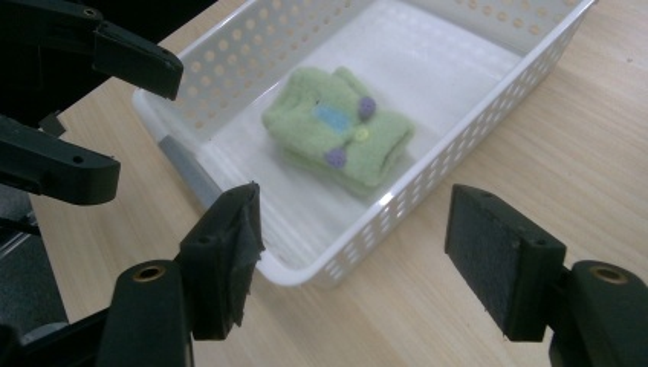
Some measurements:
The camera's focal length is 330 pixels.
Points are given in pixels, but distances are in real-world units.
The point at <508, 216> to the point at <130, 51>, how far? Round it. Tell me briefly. Around 0.18 meters, point to point.
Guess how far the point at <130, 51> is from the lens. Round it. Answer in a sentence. It's about 0.16 meters away.
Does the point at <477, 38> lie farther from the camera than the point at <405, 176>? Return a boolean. true
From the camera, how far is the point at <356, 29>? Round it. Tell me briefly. 0.35 meters from the camera.
